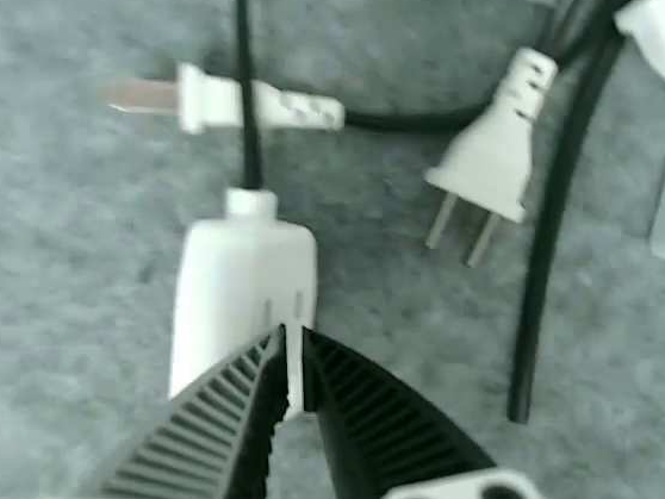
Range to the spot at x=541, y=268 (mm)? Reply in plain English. Along the camera's viewing axis, the spot at x=541, y=268 is 145 millimeters out.
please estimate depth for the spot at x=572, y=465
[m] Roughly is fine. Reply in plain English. From the viewpoint of this photo, the spot at x=572, y=465 is 0.16 meters away.
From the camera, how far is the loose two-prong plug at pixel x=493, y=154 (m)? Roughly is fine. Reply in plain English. Looking through the camera, the loose two-prong plug at pixel x=493, y=154 is about 0.13 meters away.
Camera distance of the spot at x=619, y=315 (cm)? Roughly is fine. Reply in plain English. In this image, the depth of the spot at x=619, y=315 is roughly 15 centimeters.
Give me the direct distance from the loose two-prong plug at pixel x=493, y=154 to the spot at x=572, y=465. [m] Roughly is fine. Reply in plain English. The straight-line distance between the loose two-prong plug at pixel x=493, y=154 and the spot at x=572, y=465 is 0.09 meters.
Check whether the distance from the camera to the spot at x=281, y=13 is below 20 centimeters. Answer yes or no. Yes.
